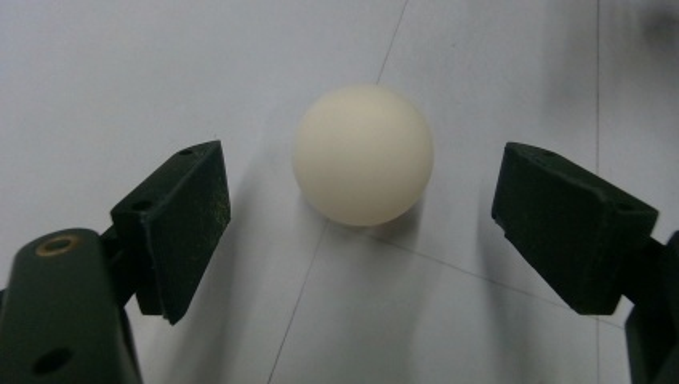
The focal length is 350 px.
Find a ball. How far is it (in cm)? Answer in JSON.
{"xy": [364, 144], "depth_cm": 8.2}
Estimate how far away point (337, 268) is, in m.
0.11
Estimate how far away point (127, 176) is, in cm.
10.9
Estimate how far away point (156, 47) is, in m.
0.13
